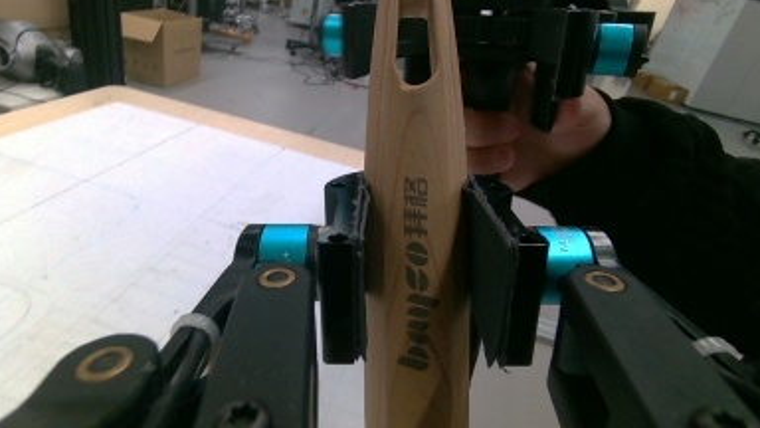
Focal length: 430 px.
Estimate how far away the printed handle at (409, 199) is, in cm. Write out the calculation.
Actual span ≈ 1.8 cm
Edge pixels: (371, 199), (460, 199)
Span in the image = 460 − 371 = 89 px
Depth = focal length × actual span ÷ span in the image = 430 × 1.8 ÷ 89 = 8.7 cm
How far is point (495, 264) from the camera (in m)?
0.076
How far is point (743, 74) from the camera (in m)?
3.510
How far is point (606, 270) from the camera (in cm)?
7.3
